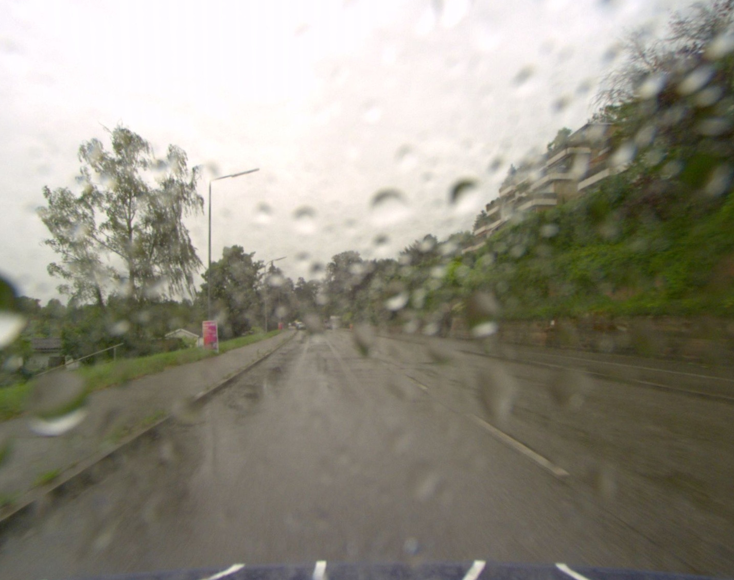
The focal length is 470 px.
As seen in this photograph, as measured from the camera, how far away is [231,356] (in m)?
21.0

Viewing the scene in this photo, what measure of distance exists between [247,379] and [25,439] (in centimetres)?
806

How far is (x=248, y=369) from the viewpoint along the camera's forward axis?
15.7 m

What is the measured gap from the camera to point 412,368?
52.1 ft

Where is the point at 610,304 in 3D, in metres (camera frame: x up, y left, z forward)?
(-0.56, -8.16, 16.92)

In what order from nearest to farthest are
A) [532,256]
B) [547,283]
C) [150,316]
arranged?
[547,283]
[532,256]
[150,316]

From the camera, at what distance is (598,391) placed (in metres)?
10.6

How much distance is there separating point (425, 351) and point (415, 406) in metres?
15.4

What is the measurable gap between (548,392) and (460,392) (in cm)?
185

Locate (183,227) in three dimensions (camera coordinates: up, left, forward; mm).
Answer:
(3896, 11766, 29053)

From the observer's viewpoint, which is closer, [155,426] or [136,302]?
[155,426]

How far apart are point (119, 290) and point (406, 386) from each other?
22.9 metres

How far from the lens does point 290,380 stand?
44.5 feet

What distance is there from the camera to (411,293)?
169ft

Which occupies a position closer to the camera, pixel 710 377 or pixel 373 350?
pixel 710 377

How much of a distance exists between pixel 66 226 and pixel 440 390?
27.8 metres

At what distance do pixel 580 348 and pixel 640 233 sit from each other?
4.48 metres

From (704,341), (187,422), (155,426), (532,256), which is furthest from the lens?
(532,256)

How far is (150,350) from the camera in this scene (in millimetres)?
27925

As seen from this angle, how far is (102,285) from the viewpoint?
27.7m

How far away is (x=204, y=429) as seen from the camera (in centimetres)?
728

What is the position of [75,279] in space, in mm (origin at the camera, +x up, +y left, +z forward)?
(671, 19116, 28879)

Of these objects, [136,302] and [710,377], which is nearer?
[710,377]
